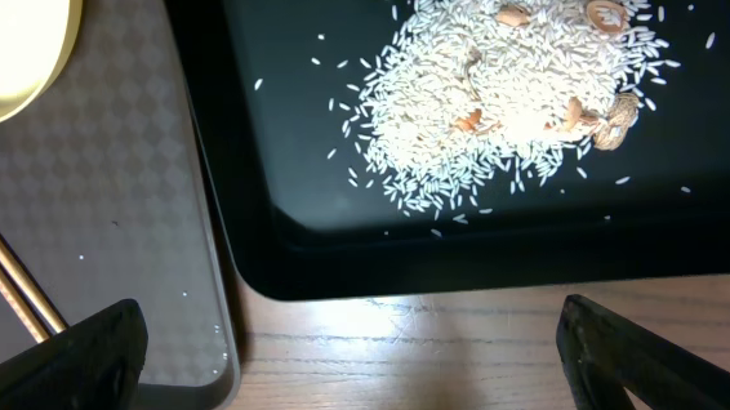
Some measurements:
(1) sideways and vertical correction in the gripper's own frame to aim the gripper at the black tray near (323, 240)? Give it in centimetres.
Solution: 1.3 centimeters to the left, then 6.3 centimeters down.
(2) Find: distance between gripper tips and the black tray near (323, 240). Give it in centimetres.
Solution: 15.2 centimeters.
